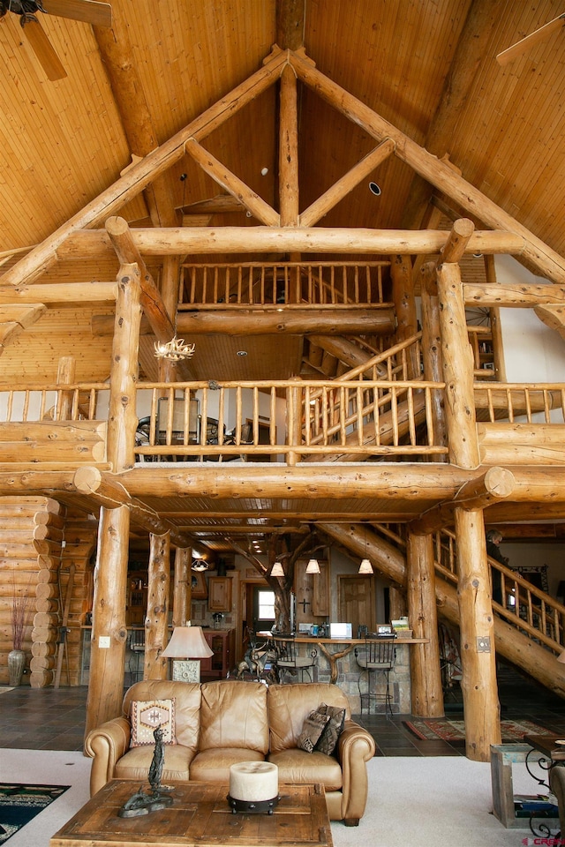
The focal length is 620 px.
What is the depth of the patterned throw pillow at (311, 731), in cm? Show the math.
Opposite edges: (320, 712), (302, 750)
Actual size: about 35.3 cm
Apparent size = sqrt((320 - 302)^2 + (750 - 712)^2) = 42 px
Depth = focal length * actual size / apparent size = 620 * 35.3 / 42 = 521.1 cm
